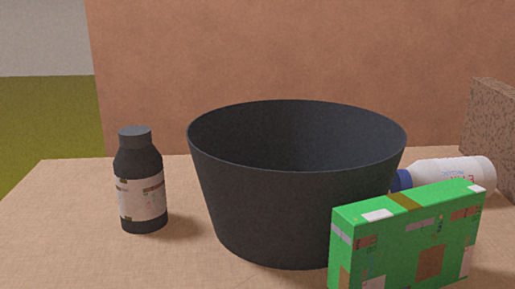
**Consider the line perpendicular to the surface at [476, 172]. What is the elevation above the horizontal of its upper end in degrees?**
about 39°

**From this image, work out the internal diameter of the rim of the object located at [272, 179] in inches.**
about 7.8 inches

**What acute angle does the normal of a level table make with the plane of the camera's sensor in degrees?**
about 21°

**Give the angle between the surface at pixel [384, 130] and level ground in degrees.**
about 79°

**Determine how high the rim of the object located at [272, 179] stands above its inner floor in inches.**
about 3.8 inches

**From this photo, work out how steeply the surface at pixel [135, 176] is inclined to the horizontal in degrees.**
about 90°

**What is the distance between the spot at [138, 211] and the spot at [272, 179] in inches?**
about 6.2 inches

